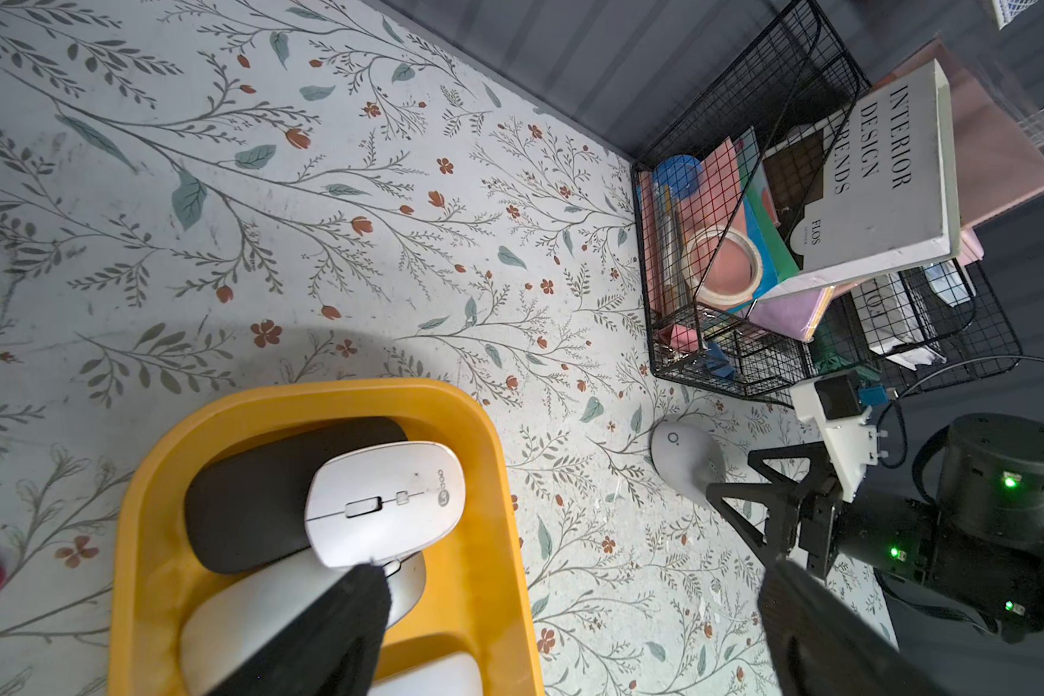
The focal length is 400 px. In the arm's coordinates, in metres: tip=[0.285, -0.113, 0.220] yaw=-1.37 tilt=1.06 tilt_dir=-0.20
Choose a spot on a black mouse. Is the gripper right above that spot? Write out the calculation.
Black mouse: at (247, 493)
Spot straight below the gripper: (381, 574)
Offset right in the picture ≈ -0.077 m
Offset up in the picture ≈ 0.036 m
Picture right, in the arm's axes = (cos(yaw), sin(yaw)) = (cos(-1.37), sin(-1.37)) = (0.199, -0.980)
Picture up, in the arm's axes = (-sin(yaw), cos(yaw)) = (0.980, 0.199)
Move = offset right · picture right + offset up · picture up = -0.077 · (0.199, -0.980) + 0.036 · (0.980, 0.199) = (0.020, 0.083) m
New position = tip + move = (0.285, -0.113) + (0.020, 0.083) = (0.305, -0.030) m
Length of the move = √(0.020² + 0.083²) = 0.085 m
Lined up (within 0.02 m)? 0.085 ≥ 0.02, so no
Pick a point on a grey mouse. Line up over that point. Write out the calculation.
Grey mouse: at (684, 455)
Spot straight below the gripper: (381, 574)
Offset right in the picture ≈ 0.265 m
Offset up in the picture ≈ 0.099 m
Picture right, in the arm's axes = (cos(yaw), sin(yaw)) = (cos(-1.37), sin(-1.37)) = (0.199, -0.980)
Picture up, in the arm's axes = (-sin(yaw), cos(yaw)) = (0.980, 0.199)
Move = offset right · picture right + offset up · picture up = 0.265 · (0.199, -0.980) + 0.099 · (0.980, 0.199) = (0.150, -0.240) m
New position = tip + move = (0.285, -0.113) + (0.150, -0.240) = (0.435, -0.353) m
Length of the move = √(0.150² + (-0.240)²) = 0.283 m
Lined up to begin with (within 0.02 m)? 0.283 ≥ 0.02, so no
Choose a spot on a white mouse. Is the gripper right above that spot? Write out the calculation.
White mouse: at (384, 502)
Spot straight below the gripper: (381, 574)
Offset right in the picture ≈ -0.017 m
Offset up in the picture ≈ 0.033 m
Picture right, in the arm's axes = (cos(yaw), sin(yaw)) = (cos(-1.37), sin(-1.37)) = (0.199, -0.980)
Picture up, in the arm's axes = (-sin(yaw), cos(yaw)) = (0.980, 0.199)
Move = offset right · picture right + offset up · picture up = -0.017 · (0.199, -0.980) + 0.033 · (0.980, 0.199) = (0.029, 0.023) m
New position = tip + move = (0.285, -0.113) + (0.029, 0.023) = (0.314, -0.090) m
Length of the move = √(0.029² + 0.023²) = 0.037 m
Lined up (within 0.02 m)? 0.037 ≥ 0.02, so no
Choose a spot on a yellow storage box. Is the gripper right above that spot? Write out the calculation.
Yellow storage box: at (493, 555)
Spot straight below the gripper: (381, 574)
Offset right in the picture ≈ 0.054 m
Offset up in the picture ≈ 0.010 m
Picture right, in the arm's axes = (cos(yaw), sin(yaw)) = (cos(-1.37), sin(-1.37)) = (0.199, -0.980)
Picture up, in the arm's axes = (-sin(yaw), cos(yaw)) = (0.980, 0.199)
Move = offset right · picture right + offset up · picture up = 0.054 · (0.199, -0.980) + 0.010 · (0.980, 0.199) = (0.021, -0.051) m
New position = tip + move = (0.285, -0.113) + (0.021, -0.051) = (0.306, -0.164) m
Length of the move = √(0.021² + (-0.051)²) = 0.055 m
Lined up (within 0.02 m)? 0.055 ≥ 0.02, so no
